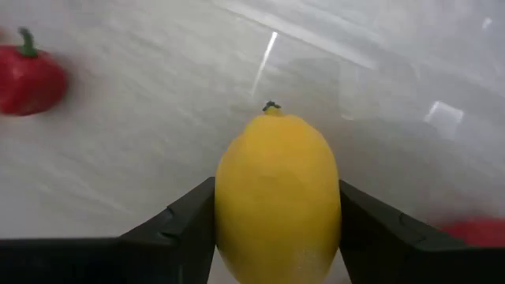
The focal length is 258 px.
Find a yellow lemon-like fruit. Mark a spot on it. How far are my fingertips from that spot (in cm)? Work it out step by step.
Where the fingertips would meet: at (277, 187), depth ~ 10.9 cm
Yellow lemon-like fruit: at (278, 196), depth ~ 7.8 cm
Forward = object depth - fingertip depth = 7.8 - 10.9 = -3.1 cm
Right of the fingertips ~ -0.3 cm
Down from the fingertips ~ -0.2 cm
Total distance = sqrt(forward**2 + right**2 + down**2) = sqrt((-3.1)**2 + (-0.3)**2 + (-0.2)**2) = 3.1 cm
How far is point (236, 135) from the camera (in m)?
0.127
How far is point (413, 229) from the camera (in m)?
0.065
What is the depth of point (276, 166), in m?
0.080
